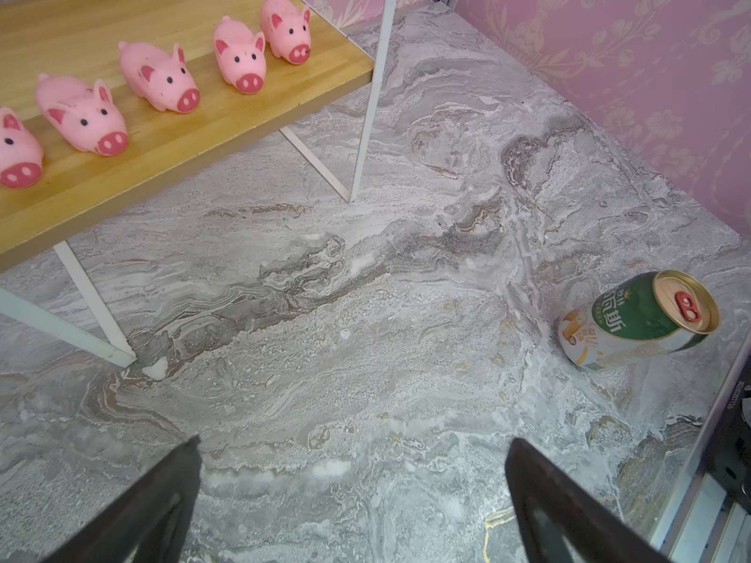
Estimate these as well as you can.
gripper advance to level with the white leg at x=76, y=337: 117 millimeters.
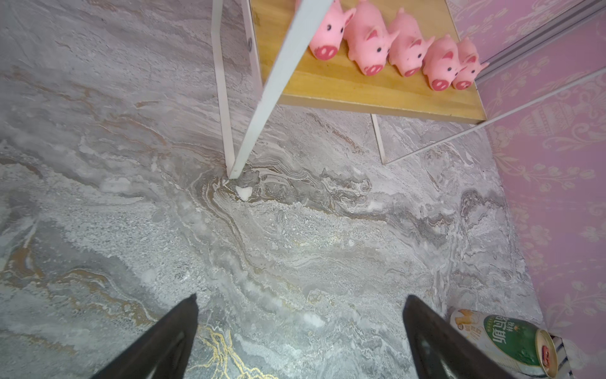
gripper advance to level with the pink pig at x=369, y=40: 120 millimeters.
